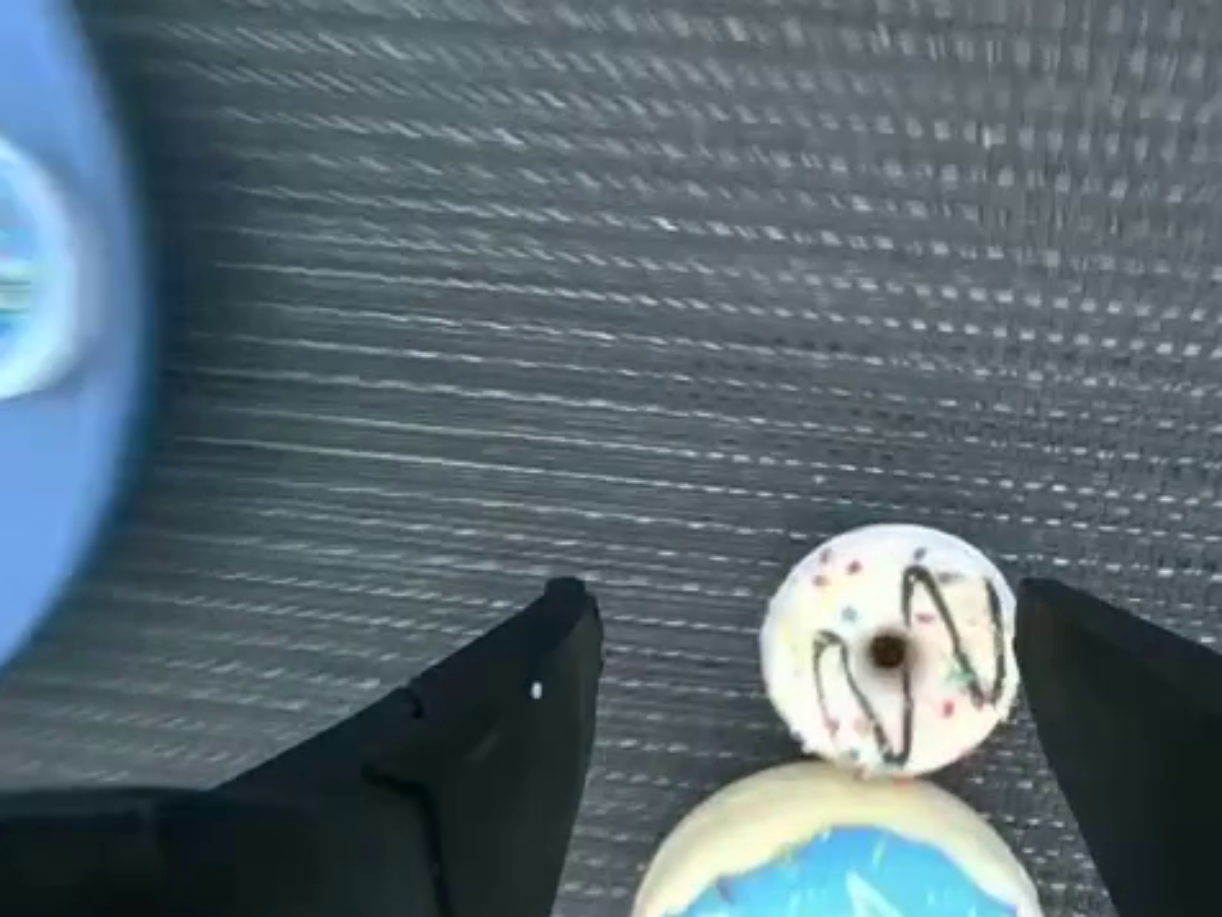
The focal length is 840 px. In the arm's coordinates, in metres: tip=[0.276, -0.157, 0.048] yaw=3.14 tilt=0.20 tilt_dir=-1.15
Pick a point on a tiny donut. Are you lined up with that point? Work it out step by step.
Tiny donut: at (894, 651)
Going straight down, the gripper lands at: (807, 509)
Offset right in the picture: about 0.017 m
Offset up in the picture: about -0.024 m
Picture right, in the arm's axes = (cos(yaw), sin(yaw)) = (cos(3.14), sin(3.14)) = (-1.000, 0.002)
Picture up, in the arm's axes = (-sin(yaw), cos(yaw)) = (-0.002, -1.000)
Move = offset right * picture right + offset up * picture up = 0.017 * (-1.000, 0.002) + (-0.024) * (-0.002, -1.000) = (-0.017, 0.024) m
Goal = tip + move = (0.276, -0.157) + (-0.017, 0.024) = (0.259, -0.133) m
Distance to move = sqrt((-0.017)^2 + 0.024^2) = 0.029 m
Lined up (within 0.02 m)? 0.029 >= 0.02, so no
